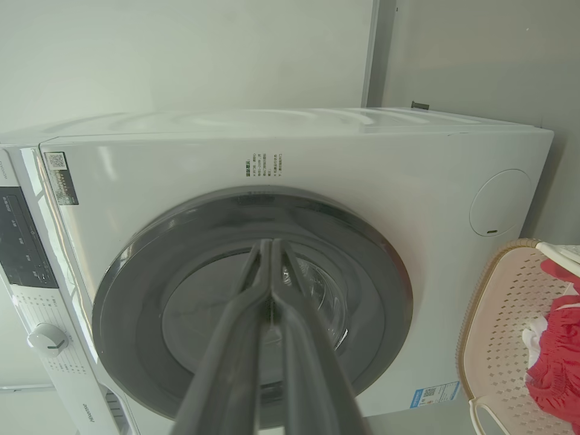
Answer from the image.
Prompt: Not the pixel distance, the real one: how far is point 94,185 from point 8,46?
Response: 82.6 cm

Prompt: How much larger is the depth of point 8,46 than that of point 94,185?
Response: 44.9 cm

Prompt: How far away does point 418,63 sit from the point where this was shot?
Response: 83.6 cm

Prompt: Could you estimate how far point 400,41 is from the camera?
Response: 93.1 cm

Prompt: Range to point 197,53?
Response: 89.4 cm

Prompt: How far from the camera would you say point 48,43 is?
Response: 83.0 cm

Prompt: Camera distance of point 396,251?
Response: 45.2 cm

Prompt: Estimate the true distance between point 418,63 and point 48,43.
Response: 101.7 cm

